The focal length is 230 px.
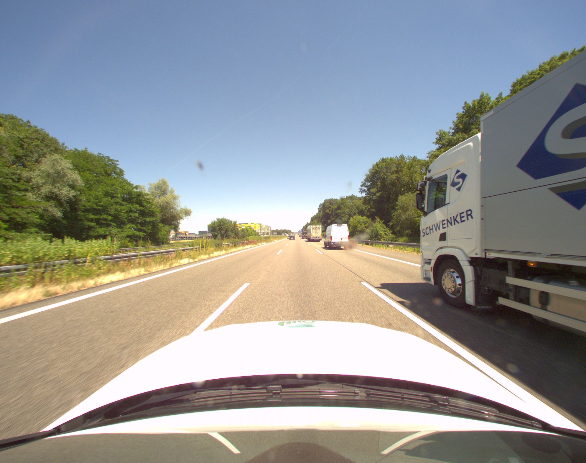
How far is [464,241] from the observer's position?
4450 mm

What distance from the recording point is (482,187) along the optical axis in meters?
3.98

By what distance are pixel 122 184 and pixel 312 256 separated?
45.9 m

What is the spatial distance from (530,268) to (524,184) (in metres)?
1.17

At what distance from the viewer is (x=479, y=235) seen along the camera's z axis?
401 centimetres

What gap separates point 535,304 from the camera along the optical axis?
312 centimetres

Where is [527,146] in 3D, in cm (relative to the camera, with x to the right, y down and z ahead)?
(328, -117, 324)

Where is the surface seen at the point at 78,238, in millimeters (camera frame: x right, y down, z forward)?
(-35212, 1220, 37780)

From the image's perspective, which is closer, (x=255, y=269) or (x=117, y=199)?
(x=255, y=269)

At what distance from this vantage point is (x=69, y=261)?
8108 mm

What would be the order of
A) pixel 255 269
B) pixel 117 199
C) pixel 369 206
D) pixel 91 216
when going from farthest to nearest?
pixel 369 206, pixel 117 199, pixel 91 216, pixel 255 269

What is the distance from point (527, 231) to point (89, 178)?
2147 inches

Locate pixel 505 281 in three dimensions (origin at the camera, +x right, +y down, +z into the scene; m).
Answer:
(3.28, 0.76, 3.56)

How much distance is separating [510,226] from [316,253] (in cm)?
1629

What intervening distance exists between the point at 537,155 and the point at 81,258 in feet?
42.5

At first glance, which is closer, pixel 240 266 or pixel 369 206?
pixel 240 266

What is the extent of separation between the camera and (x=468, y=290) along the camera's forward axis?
14.4 feet

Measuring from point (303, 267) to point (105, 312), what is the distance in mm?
7911

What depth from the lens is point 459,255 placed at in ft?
15.1

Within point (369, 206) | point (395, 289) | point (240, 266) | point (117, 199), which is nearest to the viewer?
point (395, 289)

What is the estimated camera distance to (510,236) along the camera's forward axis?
11.4 ft

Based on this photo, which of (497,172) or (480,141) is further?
(480,141)

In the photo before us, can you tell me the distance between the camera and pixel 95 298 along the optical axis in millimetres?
5961
